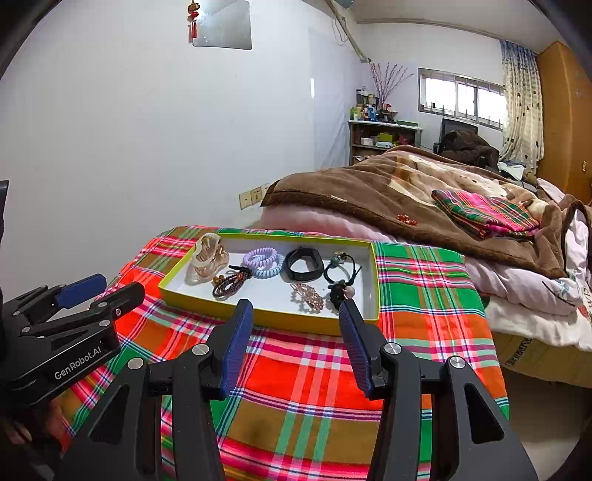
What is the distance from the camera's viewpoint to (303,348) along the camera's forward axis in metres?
0.224

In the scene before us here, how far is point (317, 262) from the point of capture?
319mm

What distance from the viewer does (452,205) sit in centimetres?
57.9

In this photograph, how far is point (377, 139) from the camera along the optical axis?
2089 mm

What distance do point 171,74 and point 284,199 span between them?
840mm

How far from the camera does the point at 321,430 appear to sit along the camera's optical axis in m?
0.147

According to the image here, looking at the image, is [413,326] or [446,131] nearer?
[413,326]

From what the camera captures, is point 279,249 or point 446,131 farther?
point 446,131

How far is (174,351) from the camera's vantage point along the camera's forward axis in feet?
0.711

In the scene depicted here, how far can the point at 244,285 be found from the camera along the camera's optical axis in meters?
0.311

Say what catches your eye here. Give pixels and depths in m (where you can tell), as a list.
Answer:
- brown bead bracelet (230,284)
- black band (304,263)
- rhinestone clip (308,296): 0.285 m
- folded plaid cloth (485,213)
- yellow-rimmed white tray (266,323): 0.243 m

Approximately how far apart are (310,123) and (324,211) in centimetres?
137.9

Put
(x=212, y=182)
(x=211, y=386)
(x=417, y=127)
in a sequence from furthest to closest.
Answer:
(x=417, y=127), (x=212, y=182), (x=211, y=386)

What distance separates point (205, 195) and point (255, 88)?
70.5 cm

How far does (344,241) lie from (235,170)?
102.7 centimetres

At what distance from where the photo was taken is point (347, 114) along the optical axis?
199.1 centimetres

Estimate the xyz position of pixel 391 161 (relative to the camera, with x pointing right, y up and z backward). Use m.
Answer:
(0.449, 0.401, -0.927)

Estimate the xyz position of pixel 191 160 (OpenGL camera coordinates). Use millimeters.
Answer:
(-490, 416, -950)
